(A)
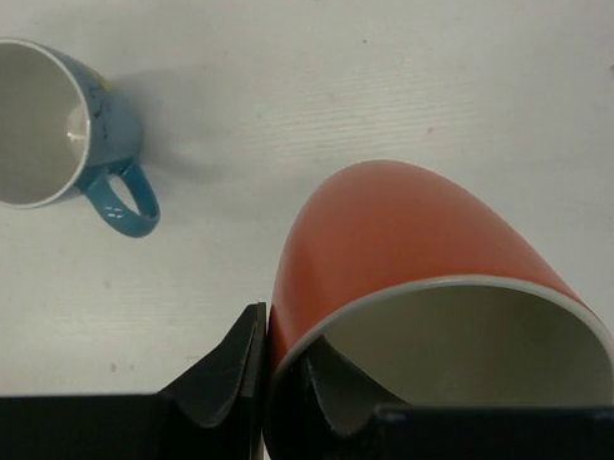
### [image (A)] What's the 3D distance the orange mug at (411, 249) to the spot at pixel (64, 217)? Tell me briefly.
roughly 31.0 cm

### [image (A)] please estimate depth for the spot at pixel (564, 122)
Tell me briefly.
32.3 cm or so.

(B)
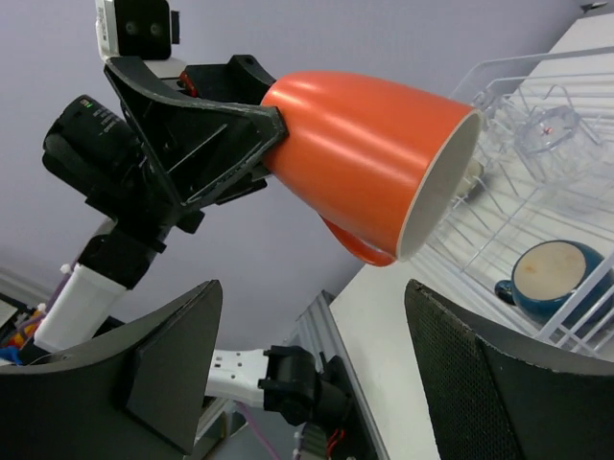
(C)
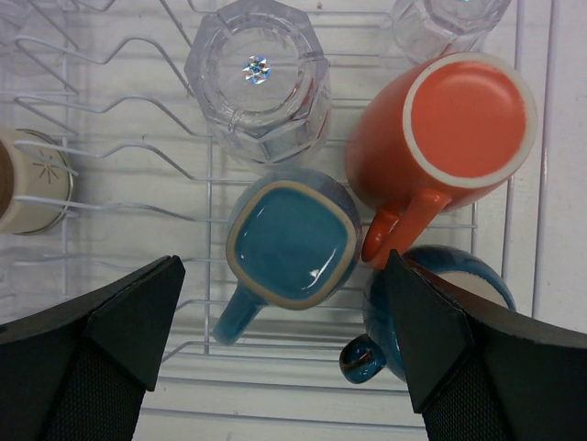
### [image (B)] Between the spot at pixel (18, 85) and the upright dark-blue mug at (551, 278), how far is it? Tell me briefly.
That's roughly 76.9 cm.

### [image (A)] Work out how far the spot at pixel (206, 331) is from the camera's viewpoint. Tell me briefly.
Roughly 35.6 cm.

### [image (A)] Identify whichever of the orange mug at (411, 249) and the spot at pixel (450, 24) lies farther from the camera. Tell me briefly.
It's the spot at pixel (450, 24).

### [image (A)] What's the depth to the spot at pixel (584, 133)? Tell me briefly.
32.4 cm, roughly.

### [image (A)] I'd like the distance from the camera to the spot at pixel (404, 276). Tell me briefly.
10.0 cm.

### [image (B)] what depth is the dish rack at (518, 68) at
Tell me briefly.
About 70.4 cm from the camera.

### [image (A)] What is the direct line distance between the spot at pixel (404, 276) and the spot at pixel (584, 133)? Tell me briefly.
I get 28.3 cm.

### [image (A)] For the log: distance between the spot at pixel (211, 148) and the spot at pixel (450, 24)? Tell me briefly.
17.3 cm

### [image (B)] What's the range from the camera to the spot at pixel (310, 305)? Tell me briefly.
Roughly 83.1 cm from the viewpoint.

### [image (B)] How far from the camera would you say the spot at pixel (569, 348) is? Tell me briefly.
Roughly 34.7 cm.

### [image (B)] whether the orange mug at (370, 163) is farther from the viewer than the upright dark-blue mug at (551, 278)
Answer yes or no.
no

